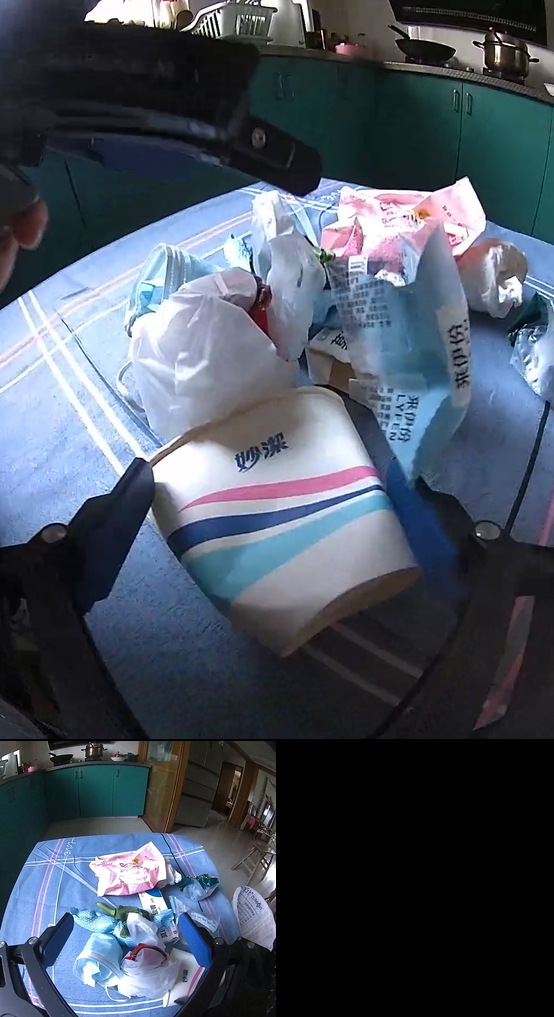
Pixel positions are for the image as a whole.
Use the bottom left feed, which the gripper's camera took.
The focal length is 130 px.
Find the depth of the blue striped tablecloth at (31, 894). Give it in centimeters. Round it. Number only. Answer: 21
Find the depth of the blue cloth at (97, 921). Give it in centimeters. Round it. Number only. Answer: 18
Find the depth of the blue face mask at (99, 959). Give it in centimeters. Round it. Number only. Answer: 11
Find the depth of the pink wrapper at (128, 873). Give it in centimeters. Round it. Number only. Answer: 22
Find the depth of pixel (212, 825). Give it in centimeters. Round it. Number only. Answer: 223
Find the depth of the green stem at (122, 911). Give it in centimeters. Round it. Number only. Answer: 17
